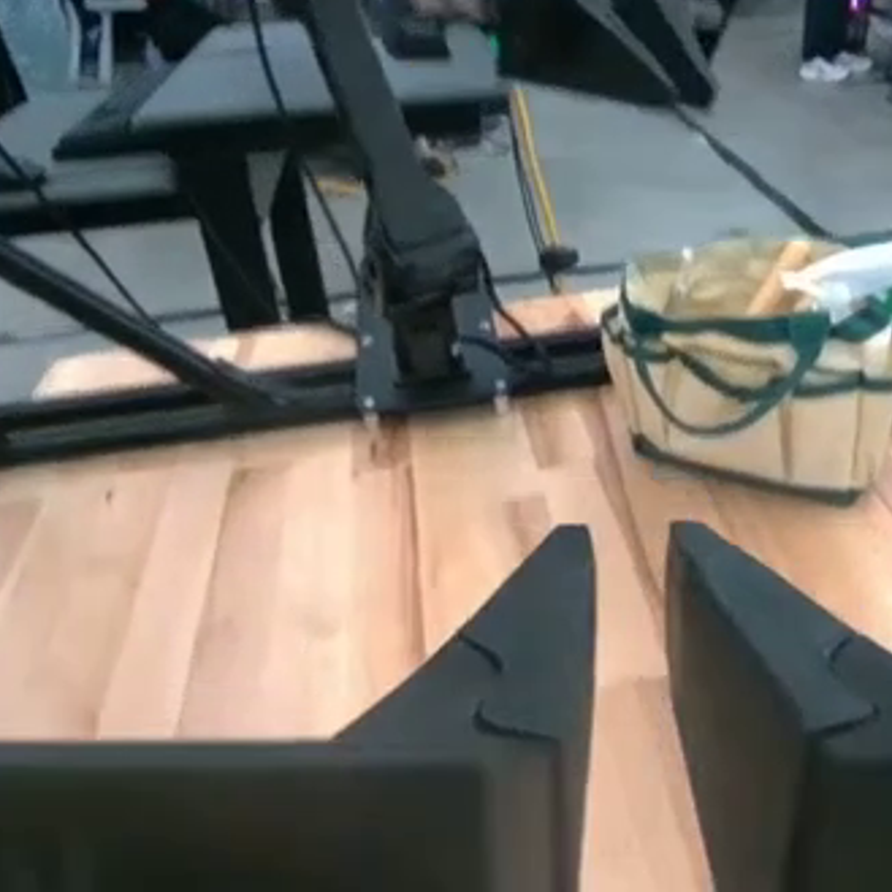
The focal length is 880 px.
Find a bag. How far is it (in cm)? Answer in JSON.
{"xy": [757, 394], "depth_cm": 56.3}
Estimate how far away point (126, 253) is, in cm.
331.2
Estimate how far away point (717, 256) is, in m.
0.65
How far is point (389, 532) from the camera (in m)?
0.61
